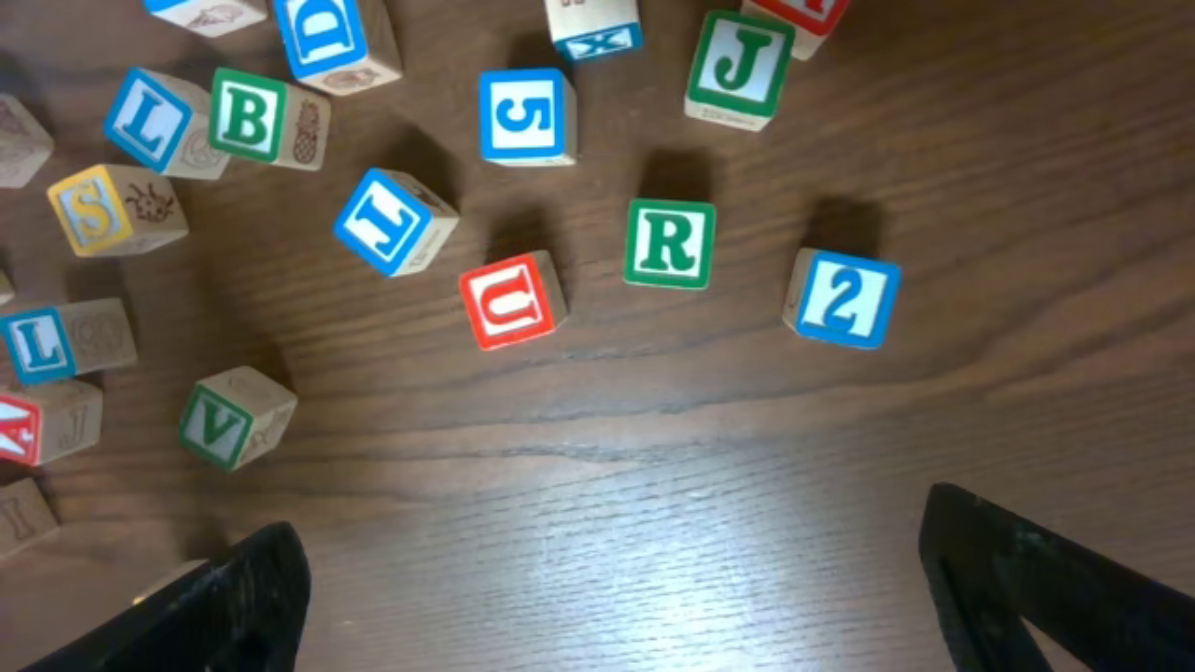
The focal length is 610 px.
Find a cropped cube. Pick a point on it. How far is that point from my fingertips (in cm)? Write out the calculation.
Where the fingertips would meet: pixel (590, 555), depth ≈ 9.5 cm
Cropped cube: pixel (529, 96), depth ≈ 20.9 cm
Forward = object depth - fingertip depth = 20.9 - 9.5 = 11.4 cm
Right of the fingertips ≈ -2.1 cm
Down from the fingertips ≈ -11.7 cm
Straight-line distance = √(forward² + right² + down²) = √(11.4² + (-2.1)² + (-11.7)²) = 16.5 cm
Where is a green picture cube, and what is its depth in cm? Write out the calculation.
Location: (669, 224)
Edge pixels: (628, 241), (712, 247)
Size in pixels = √((712 - 628)² + (247 - 241)²) = 84 px
Real size ≈ 2.9 cm
Depth = focal length · real size / size in pixels = 610 · 2.9 / 84 = 21.1 cm
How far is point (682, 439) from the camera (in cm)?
25.5
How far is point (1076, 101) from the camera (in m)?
0.21
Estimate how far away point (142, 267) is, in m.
0.28
